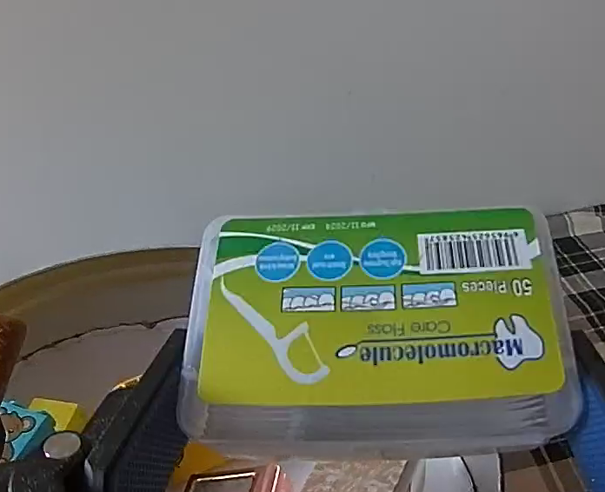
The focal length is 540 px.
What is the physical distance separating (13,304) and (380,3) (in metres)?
0.274

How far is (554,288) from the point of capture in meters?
0.098

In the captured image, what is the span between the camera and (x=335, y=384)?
0.307 ft

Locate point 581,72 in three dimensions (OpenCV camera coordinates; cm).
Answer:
(19.7, -12.2, 32.8)

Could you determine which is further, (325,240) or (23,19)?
(23,19)

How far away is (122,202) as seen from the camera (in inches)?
13.88

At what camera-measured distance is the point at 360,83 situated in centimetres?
32.5

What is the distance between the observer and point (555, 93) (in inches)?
13.18

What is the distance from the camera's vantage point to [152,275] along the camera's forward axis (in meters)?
0.277

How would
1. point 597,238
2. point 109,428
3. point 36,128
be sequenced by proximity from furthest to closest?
point 597,238, point 36,128, point 109,428

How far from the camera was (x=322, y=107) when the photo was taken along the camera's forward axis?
0.332 meters

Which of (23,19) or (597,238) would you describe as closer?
(23,19)

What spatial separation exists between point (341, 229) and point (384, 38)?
0.783 ft

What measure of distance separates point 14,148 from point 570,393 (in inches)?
14.18

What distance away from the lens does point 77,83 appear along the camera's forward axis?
0.313 m

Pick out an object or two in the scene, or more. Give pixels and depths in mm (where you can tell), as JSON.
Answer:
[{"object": "clear dental floss box", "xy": [379, 322]}, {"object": "bear", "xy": [23, 427], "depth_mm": 172}, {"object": "tin", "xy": [483, 475]}]

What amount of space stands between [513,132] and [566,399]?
0.984ft

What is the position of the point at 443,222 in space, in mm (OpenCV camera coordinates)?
(30, -5, 110)
